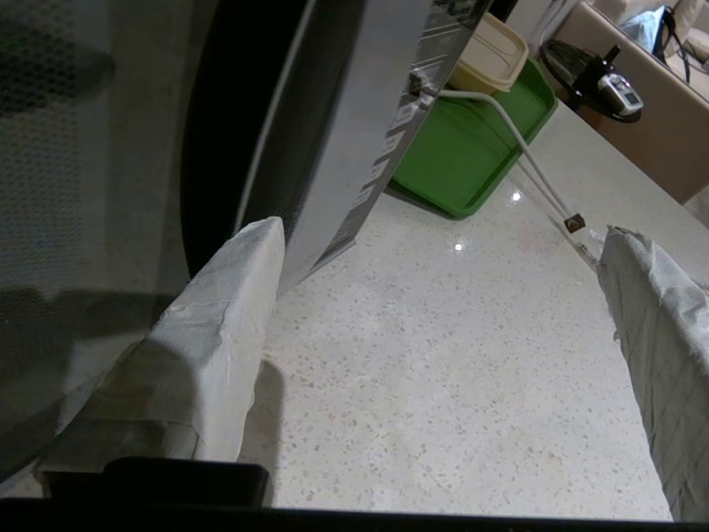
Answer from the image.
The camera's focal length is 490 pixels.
Query: For pixel (430, 347) and pixel (684, 324), which is farther from the camera?
Result: pixel (430, 347)
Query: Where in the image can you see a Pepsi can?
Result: Not in view.
Query: Check which of pixel (397, 386) and the green tray is farther from the camera.
Result: green tray
